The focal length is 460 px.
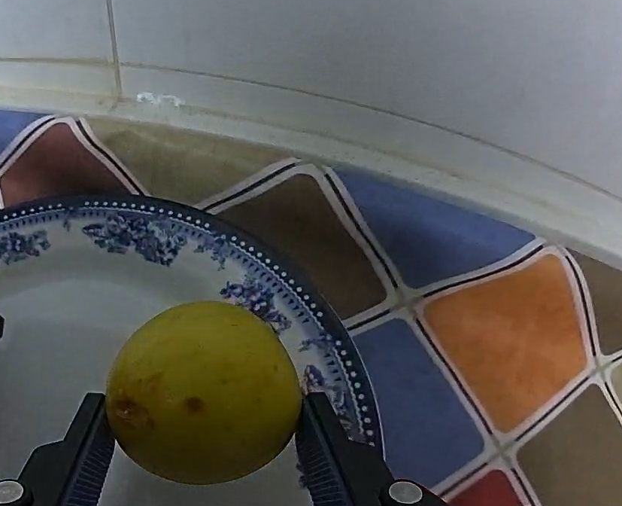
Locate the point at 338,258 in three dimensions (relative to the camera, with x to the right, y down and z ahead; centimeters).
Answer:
(1.1, 0.2, 18.9)

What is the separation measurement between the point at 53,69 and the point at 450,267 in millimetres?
201

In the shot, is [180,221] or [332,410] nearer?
[332,410]

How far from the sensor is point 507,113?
0.561 ft

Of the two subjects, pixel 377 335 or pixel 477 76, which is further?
pixel 377 335

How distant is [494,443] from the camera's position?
16.3 cm

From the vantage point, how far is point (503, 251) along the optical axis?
17.8 centimetres

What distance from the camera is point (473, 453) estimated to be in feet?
0.522

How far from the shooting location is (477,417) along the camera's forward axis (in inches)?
6.65

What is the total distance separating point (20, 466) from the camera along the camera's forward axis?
0.395ft

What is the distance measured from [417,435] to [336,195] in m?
0.095

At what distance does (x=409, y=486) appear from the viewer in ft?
0.251

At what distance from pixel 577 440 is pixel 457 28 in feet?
0.565

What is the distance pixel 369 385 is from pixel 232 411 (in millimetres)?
73

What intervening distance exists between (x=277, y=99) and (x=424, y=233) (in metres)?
0.080

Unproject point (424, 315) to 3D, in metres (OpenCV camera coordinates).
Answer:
(0.049, 0.025, 0.192)

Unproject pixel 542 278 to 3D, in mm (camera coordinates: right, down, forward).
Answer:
(99, 9, 179)

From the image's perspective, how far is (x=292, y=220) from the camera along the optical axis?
0.184 m

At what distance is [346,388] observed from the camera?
15.3 cm

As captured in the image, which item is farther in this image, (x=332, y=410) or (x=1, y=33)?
(x=1, y=33)

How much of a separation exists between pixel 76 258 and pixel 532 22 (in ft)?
0.664
